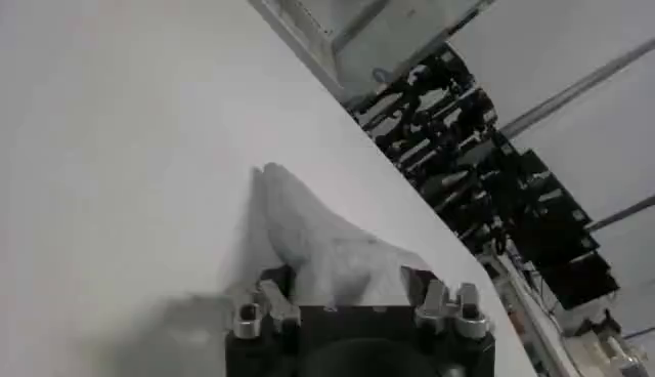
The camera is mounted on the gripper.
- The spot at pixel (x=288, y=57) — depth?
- 506 mm from the camera.
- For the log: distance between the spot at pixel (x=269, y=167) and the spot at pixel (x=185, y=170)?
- approx 78 mm
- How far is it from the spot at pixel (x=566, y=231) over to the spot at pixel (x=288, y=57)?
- It's about 1656 mm.
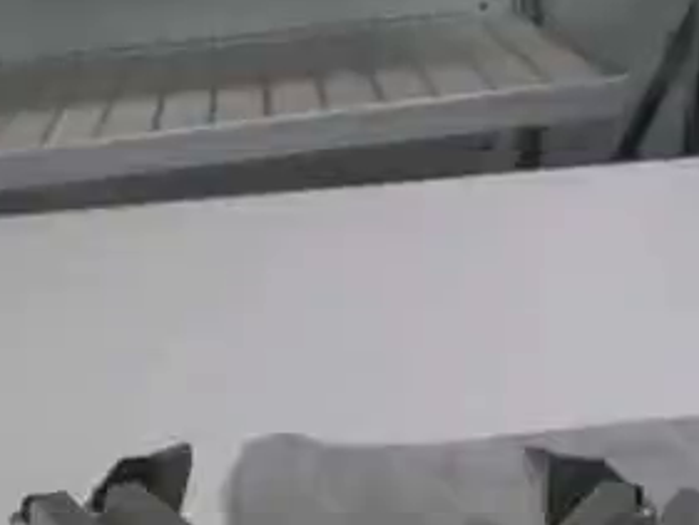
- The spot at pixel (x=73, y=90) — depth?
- 959 mm from the camera.
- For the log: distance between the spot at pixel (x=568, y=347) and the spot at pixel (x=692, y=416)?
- approx 55 mm
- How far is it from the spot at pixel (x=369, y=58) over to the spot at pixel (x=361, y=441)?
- It's about 778 mm.
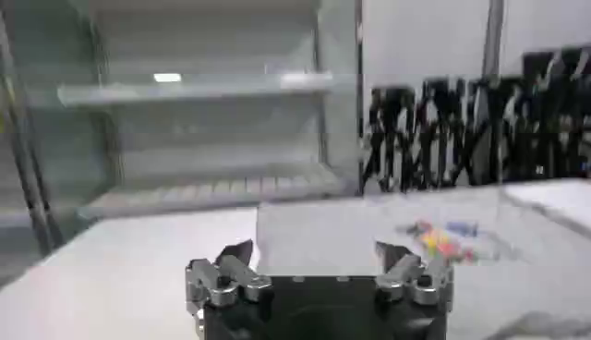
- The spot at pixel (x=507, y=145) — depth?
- 1368 mm from the camera.
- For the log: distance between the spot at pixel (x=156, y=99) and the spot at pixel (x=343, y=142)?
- approx 650 mm
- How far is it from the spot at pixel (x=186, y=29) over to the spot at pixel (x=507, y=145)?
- It's about 1505 mm.
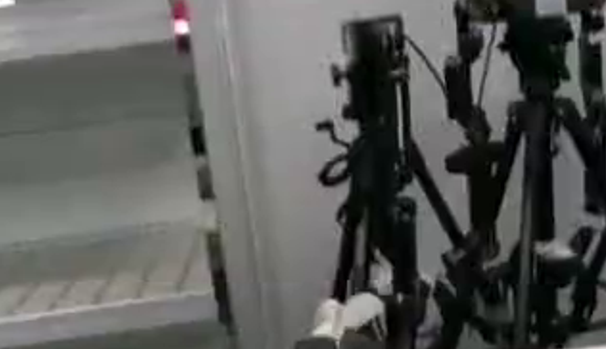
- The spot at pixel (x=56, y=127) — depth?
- 1164 mm from the camera.
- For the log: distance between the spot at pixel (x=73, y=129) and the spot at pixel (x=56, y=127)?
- approx 30 mm
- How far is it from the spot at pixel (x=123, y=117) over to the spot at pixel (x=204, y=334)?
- It's about 424 mm.
